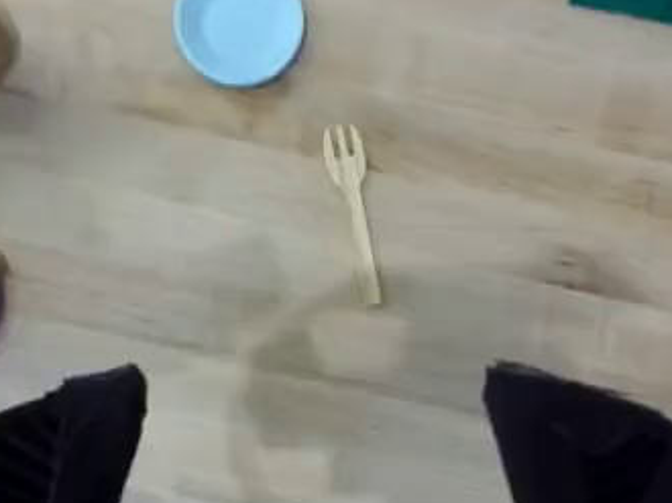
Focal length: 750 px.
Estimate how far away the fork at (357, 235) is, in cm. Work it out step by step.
Actual size ≈ 11.1 cm
Opposite edges: (340, 128), (369, 304)
Size in pixels = √((369 - 340)² + (304 - 128)²) = 178 px
Distance = focal length · actual size / size in pixels = 750 · 11.1 / 178 = 46.8 cm
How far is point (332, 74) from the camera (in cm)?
46.6
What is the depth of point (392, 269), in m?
0.469
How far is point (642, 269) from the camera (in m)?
0.471
